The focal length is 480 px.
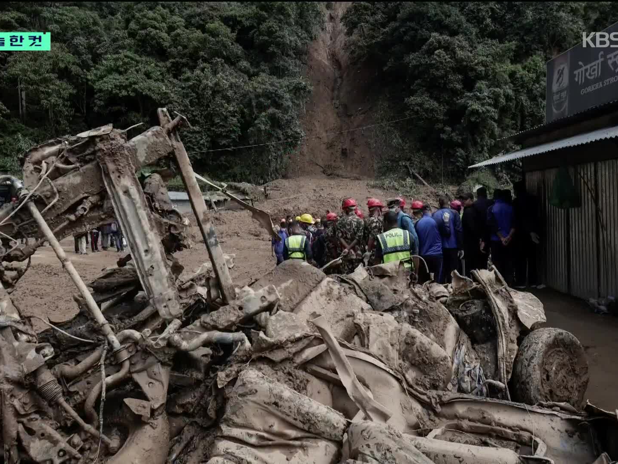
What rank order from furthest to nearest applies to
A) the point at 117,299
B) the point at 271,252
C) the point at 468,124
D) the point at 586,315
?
the point at 468,124
the point at 271,252
the point at 586,315
the point at 117,299

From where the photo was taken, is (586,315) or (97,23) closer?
(586,315)

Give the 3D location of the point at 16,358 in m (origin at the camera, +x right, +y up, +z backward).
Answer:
(-1.83, -0.79, -2.96)

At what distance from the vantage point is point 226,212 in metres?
21.9

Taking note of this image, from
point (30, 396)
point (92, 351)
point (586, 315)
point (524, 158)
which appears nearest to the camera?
point (30, 396)

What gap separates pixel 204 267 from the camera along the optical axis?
515 cm

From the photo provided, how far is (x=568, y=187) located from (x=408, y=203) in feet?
50.3

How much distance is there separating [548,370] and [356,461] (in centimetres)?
245

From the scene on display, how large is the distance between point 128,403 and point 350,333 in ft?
5.97

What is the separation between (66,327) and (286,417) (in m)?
2.32

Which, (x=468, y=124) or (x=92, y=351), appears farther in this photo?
(x=468, y=124)

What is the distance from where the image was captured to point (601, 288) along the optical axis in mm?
7712

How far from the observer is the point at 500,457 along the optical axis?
9.53 feet

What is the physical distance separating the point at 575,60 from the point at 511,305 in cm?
651

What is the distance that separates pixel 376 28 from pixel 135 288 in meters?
32.7

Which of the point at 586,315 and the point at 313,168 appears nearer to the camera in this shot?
the point at 586,315

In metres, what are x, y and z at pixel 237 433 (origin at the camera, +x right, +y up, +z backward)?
(-0.44, -1.24, -2.95)

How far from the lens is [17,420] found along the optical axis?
2.90 metres

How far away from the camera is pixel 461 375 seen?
4.12m

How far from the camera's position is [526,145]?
9757 millimetres

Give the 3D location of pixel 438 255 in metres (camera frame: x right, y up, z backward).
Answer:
(2.08, -0.38, -7.79)

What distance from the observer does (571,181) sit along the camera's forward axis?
27.4 ft

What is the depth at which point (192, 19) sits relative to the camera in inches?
1264
